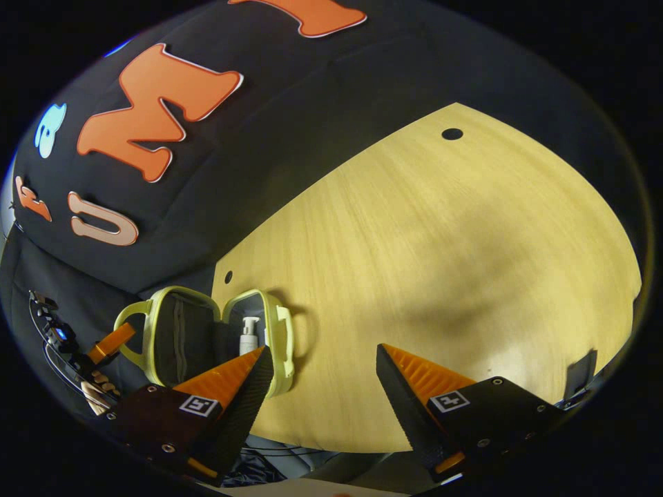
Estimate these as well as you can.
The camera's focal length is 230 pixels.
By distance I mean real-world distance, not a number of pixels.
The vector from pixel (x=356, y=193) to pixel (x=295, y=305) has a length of 32.4 cm.
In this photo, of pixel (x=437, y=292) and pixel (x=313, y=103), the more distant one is pixel (x=313, y=103).
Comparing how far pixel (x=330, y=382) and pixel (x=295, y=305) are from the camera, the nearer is pixel (x=330, y=382).
